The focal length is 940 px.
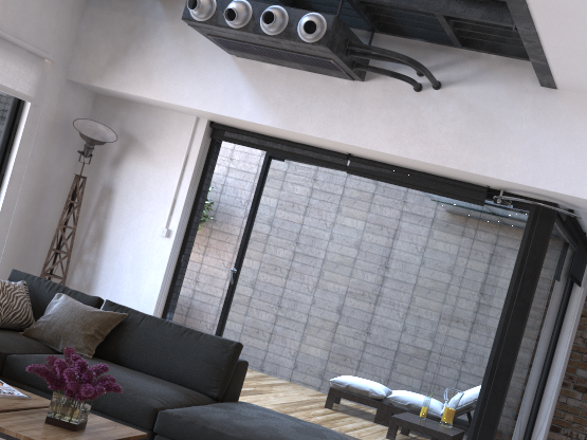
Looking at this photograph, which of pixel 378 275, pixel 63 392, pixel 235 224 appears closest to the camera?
pixel 63 392

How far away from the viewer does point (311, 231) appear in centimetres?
727

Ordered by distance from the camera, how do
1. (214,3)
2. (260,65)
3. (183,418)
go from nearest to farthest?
(183,418) → (214,3) → (260,65)

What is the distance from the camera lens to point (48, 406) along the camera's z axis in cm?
407

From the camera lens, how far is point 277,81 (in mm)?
6338

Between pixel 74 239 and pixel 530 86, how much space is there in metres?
3.59

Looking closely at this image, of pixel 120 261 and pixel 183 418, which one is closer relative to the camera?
pixel 183 418

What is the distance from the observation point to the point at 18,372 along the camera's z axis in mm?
5009

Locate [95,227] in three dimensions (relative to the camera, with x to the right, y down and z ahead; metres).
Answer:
(-1.49, 0.06, 7.16)

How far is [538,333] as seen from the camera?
722cm

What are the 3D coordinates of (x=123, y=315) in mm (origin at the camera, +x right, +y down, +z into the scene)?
(-1014, 573, 5639)

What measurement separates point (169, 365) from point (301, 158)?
1957 millimetres

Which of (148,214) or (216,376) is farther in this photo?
(148,214)

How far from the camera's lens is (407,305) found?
21.7 feet

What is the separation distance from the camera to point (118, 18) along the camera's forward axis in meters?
6.86

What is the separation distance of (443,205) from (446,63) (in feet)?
3.65

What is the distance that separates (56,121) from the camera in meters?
6.97

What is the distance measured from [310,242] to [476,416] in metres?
1.94

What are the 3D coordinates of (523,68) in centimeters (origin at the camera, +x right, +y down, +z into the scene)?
(141, -93, 575)

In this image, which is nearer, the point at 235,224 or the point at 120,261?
the point at 120,261

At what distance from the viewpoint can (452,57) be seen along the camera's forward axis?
592cm

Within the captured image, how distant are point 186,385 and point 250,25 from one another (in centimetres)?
215

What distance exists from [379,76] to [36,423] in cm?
332
